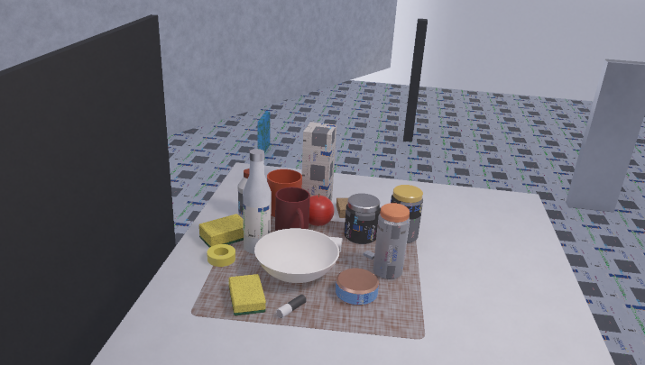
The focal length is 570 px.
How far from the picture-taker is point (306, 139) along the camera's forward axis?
53.72 inches

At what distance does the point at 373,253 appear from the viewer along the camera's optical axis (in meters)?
1.26

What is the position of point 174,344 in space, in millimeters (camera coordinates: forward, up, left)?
(974, -281, 255)

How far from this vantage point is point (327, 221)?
1.35 meters

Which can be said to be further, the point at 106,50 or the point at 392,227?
the point at 106,50

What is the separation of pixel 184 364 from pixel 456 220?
78.2 centimetres

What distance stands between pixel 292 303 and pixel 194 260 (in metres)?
0.27

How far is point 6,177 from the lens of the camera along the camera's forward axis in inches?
39.29

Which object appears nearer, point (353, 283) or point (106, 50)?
point (353, 283)

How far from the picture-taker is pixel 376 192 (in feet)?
5.10

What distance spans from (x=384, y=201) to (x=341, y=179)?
0.17 m

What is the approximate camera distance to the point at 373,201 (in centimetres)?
129.0

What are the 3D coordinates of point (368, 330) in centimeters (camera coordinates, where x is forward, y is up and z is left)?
(103.3, -27.1, -8.5)

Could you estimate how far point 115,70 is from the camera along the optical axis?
1.34 metres

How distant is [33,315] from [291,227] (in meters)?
0.55

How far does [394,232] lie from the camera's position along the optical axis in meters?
1.13

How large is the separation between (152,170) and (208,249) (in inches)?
19.50

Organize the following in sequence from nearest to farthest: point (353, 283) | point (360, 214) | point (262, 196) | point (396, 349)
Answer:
point (396, 349), point (353, 283), point (262, 196), point (360, 214)

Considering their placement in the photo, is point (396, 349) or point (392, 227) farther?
point (392, 227)

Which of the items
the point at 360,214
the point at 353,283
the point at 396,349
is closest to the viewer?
the point at 396,349

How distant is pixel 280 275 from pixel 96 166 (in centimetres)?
52.8

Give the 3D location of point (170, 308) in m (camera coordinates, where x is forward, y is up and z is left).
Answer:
(1.062, -0.238, 0.286)

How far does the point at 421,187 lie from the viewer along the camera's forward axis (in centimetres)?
160.0
